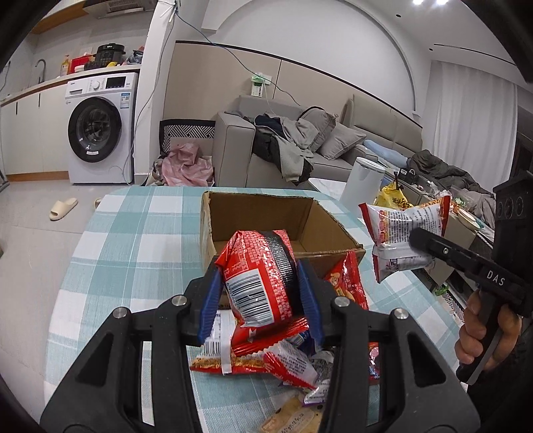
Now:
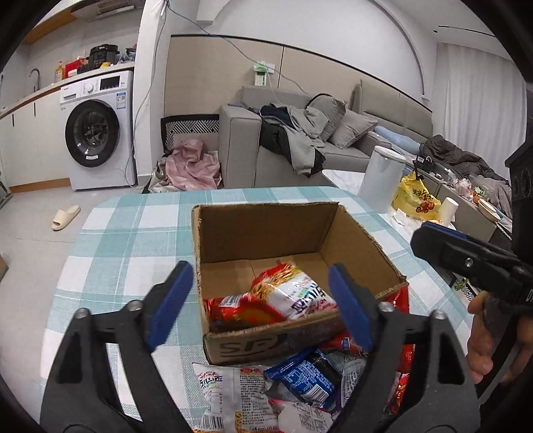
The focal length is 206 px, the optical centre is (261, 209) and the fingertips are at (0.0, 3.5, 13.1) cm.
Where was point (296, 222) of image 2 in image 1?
[278, 209]
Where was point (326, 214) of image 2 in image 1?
[303, 206]
